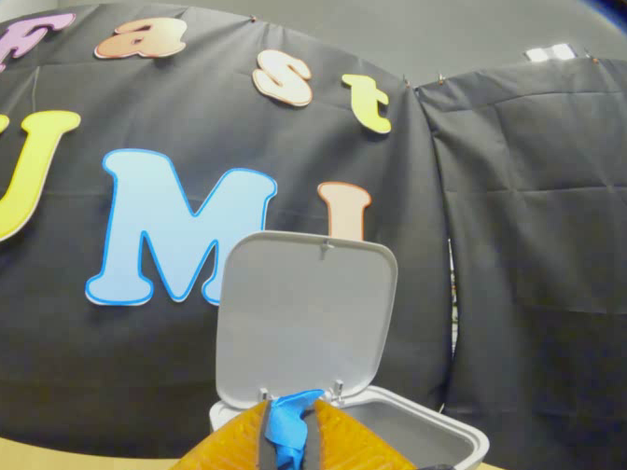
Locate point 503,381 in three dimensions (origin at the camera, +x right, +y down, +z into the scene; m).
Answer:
(0.541, 0.422, 0.604)

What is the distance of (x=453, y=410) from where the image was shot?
27.10 inches

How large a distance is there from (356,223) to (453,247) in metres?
0.352

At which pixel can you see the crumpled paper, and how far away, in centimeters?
[286,433], 8.6 centimeters

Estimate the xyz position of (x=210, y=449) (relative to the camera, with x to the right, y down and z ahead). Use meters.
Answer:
(-0.033, 0.081, 0.071)

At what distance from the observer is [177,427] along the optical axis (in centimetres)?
43.0

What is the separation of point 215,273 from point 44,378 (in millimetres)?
429

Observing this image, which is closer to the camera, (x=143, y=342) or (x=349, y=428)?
(x=349, y=428)

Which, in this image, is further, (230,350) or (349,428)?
(230,350)

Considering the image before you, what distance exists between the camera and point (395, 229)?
0.863 metres

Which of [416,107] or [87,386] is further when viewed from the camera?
[416,107]

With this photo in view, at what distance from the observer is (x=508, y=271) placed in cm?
70.8

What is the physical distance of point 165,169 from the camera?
0.532m

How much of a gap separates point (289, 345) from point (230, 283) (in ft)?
0.334

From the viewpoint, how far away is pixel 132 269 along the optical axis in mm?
469

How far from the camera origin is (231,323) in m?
0.266

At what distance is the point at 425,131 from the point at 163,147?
0.917 meters

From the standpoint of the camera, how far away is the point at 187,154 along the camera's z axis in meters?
0.566
